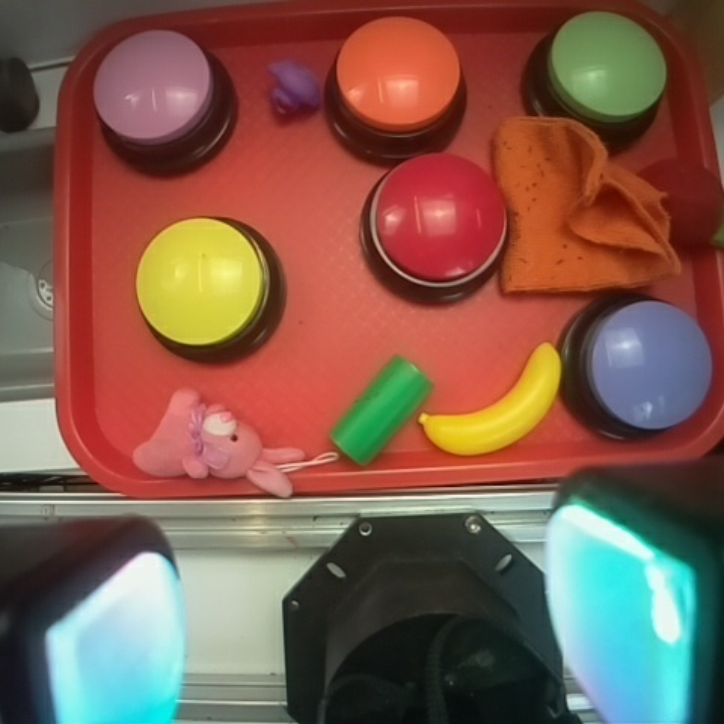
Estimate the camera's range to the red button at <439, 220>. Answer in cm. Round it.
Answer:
27cm
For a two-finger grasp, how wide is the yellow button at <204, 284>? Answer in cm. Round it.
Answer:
7cm
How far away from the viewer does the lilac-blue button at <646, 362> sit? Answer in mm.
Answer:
269mm
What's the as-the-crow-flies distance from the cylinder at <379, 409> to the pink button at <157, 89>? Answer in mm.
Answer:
218mm
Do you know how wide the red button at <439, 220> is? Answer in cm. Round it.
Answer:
7cm
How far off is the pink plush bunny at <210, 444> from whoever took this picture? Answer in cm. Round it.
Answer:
27cm
